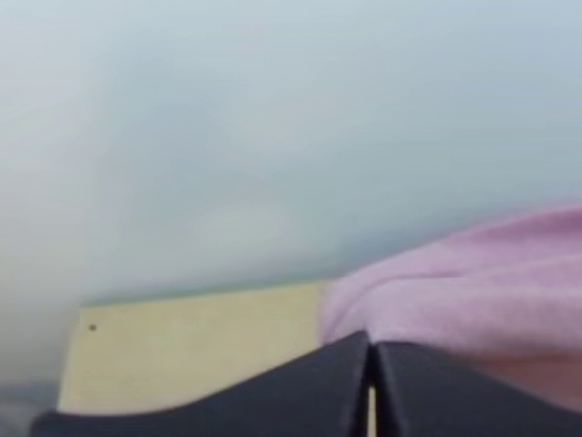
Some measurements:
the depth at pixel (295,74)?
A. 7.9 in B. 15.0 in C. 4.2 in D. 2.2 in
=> B
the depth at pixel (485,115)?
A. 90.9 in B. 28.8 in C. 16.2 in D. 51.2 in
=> C
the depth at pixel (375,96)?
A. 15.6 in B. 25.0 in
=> A
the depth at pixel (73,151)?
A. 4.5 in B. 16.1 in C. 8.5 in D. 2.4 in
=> B
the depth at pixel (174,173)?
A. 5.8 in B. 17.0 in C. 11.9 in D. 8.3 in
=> B
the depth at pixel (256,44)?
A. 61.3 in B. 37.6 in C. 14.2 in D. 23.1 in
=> C
